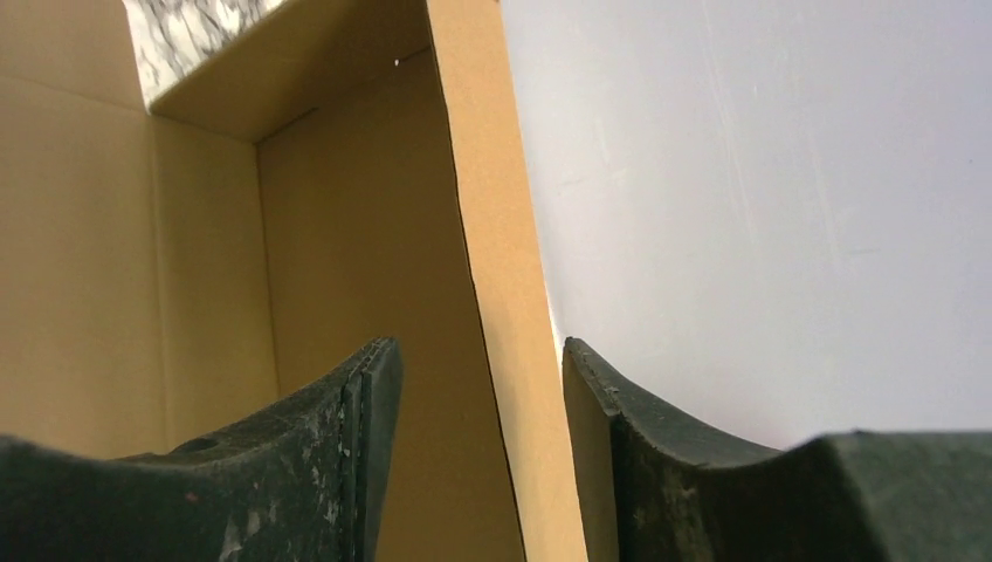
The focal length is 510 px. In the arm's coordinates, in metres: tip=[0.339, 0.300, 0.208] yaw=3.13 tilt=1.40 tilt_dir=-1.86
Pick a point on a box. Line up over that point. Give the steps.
Box: at (277, 221)
Going straight down, the gripper lands at: (163, 403)
Gap right in the picture ≈ 0.033 m
Gap up in the picture ≈ 0.109 m
Picture right, in the arm's axes = (cos(yaw), sin(yaw)) = (cos(3.13), sin(3.13)) = (-1.000, 0.012)
Picture up, in the arm's axes = (-sin(yaw), cos(yaw)) = (-0.012, -1.000)
Move = gap right × picture right + gap up × picture up = 0.033 × (-1.000, 0.012) + 0.109 × (-0.012, -1.000) = (-0.034, -0.109) m
New position = tip + move = (0.339, 0.300) + (-0.034, -0.109) = (0.305, 0.191) m
Distance to move = √((-0.034)² + (-0.109)²) = 0.114 m
Lined up already (within 0.02 m)? 0.114 ≥ 0.02, so no
